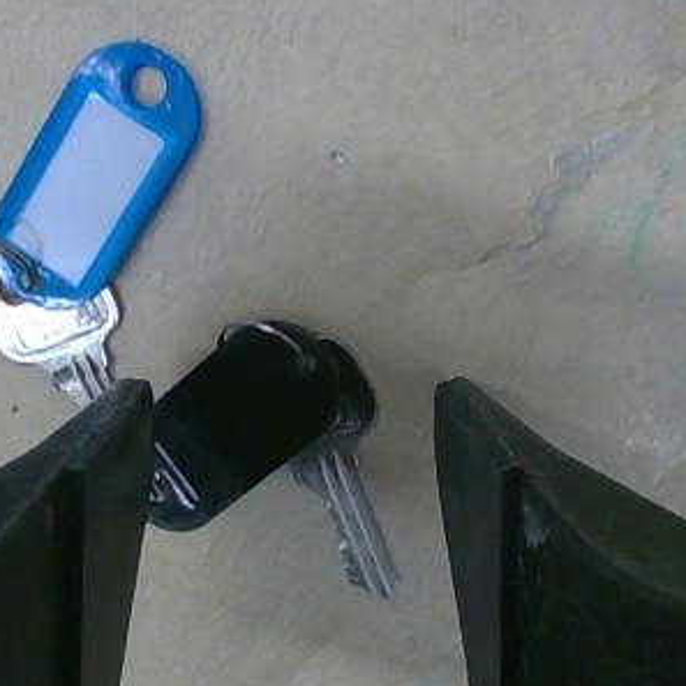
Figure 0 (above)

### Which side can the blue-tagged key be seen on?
Left.

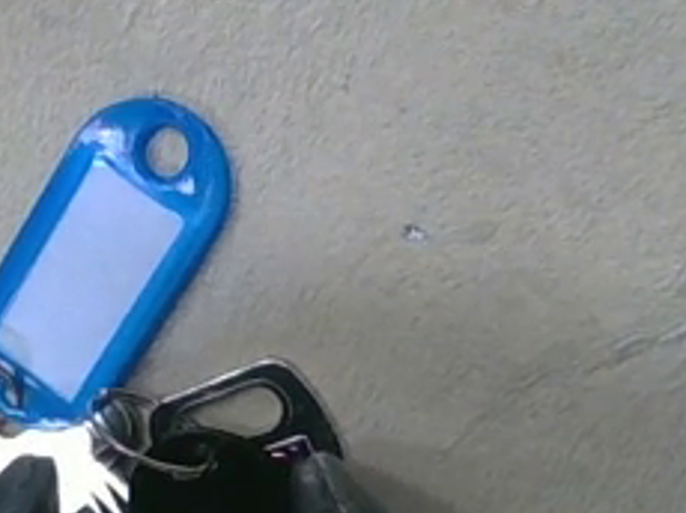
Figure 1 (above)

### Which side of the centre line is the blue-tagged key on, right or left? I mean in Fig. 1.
Left.

